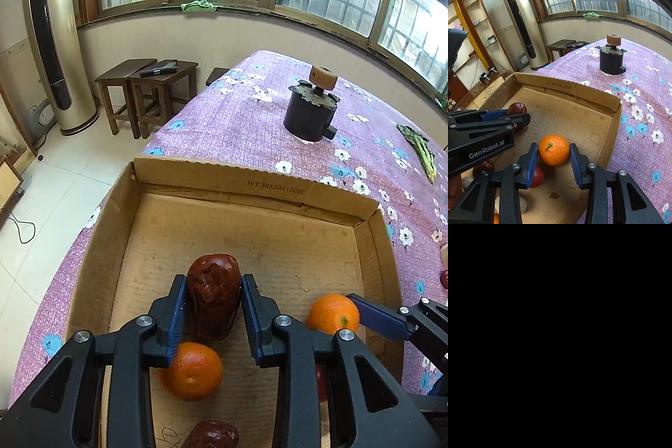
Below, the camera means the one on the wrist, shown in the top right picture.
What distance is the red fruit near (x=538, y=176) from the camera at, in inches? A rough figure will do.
about 4 in
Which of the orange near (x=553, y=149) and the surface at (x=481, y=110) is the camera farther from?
the surface at (x=481, y=110)
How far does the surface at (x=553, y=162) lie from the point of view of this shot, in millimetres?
about 104 mm
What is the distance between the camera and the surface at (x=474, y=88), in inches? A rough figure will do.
about 52 in
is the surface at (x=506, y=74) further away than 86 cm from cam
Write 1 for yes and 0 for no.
1
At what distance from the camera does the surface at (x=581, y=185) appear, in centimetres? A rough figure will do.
about 6 cm
